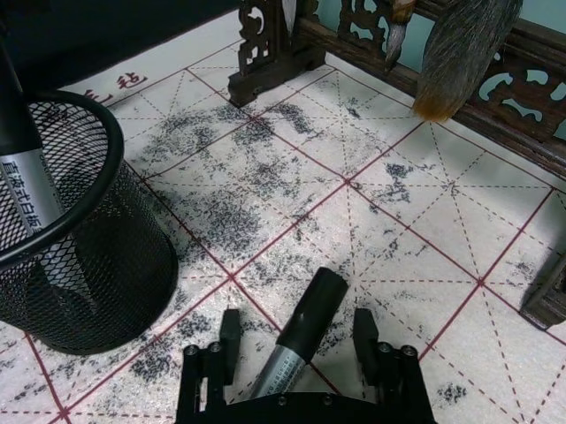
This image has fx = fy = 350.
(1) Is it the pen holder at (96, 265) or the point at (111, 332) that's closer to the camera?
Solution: pen holder at (96, 265)
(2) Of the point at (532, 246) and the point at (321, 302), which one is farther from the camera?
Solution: point at (532, 246)
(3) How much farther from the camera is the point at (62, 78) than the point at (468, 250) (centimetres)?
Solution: 11.3
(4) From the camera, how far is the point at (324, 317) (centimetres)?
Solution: 17.1
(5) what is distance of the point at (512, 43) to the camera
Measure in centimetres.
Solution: 15.9
